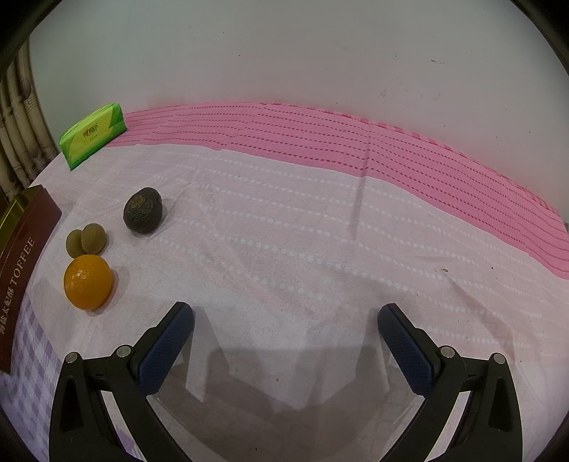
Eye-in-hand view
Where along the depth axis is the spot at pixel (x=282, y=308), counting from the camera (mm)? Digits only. 113
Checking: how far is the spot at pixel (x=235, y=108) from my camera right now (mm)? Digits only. 279
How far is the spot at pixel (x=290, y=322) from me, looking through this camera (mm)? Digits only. 108
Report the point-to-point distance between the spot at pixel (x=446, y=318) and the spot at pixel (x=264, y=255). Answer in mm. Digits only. 124
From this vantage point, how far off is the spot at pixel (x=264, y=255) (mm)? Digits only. 133
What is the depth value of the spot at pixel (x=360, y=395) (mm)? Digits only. 83
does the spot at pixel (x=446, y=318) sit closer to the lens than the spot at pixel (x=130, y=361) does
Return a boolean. false
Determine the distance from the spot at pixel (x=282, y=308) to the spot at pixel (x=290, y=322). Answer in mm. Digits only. 9
